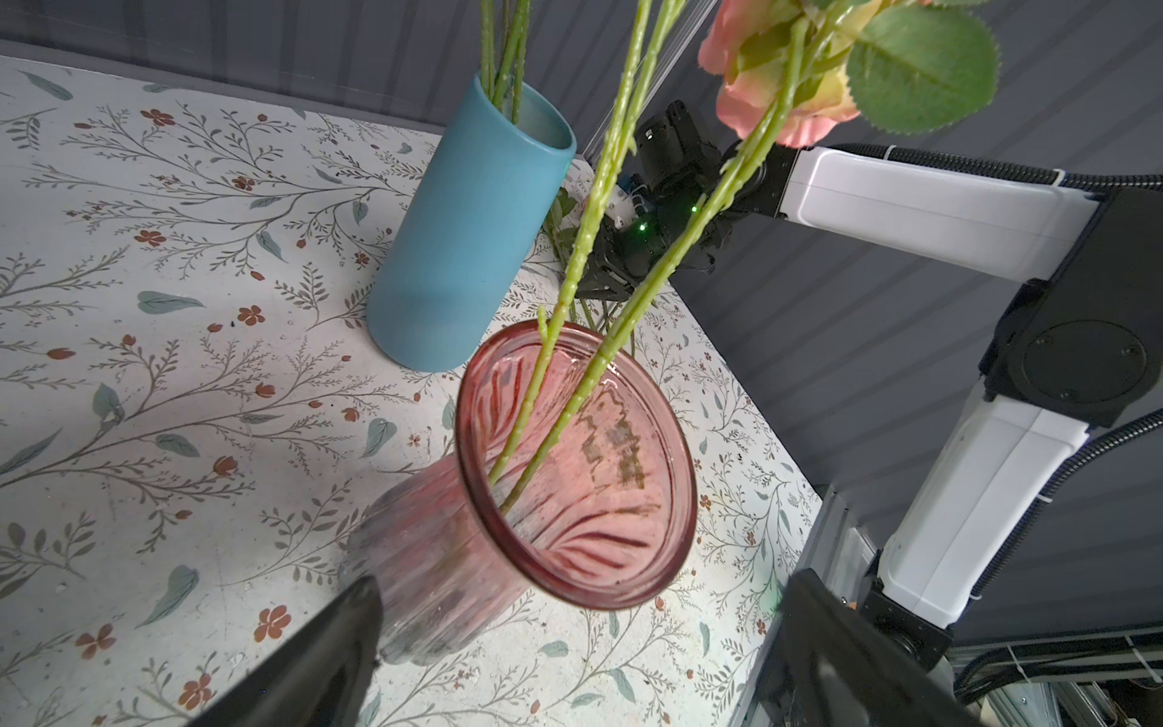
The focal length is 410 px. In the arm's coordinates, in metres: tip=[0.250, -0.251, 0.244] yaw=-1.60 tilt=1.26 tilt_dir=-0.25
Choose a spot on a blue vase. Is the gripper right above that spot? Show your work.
Blue vase: pixel (466, 220)
Spot straight below the gripper: (369, 686)
Error right in the picture ≈ -0.042 m, ignoring height (the point only appears right of the landing spot because of the viewpoint)
Error up in the picture ≈ 0.209 m
Picture right, in the arm's axes = (cos(yaw), sin(yaw)) = (cos(-1.60), sin(-1.60)) = (-0.029, -1.000)
Picture up, in the arm's axes = (-sin(yaw), cos(yaw)) = (1.000, -0.029)
Move = error right * picture right + error up * picture up = -0.042 * (-0.029, -1.000) + 0.209 * (1.000, -0.029) = (0.210, 0.036) m
Goal = tip + move = (0.250, -0.251) + (0.210, 0.036) = (0.460, -0.215) m
Length of the move = sqrt(0.210^2 + 0.036^2) = 0.213 m
Lined up (within 0.02 m)? 0.213 >= 0.02, so no
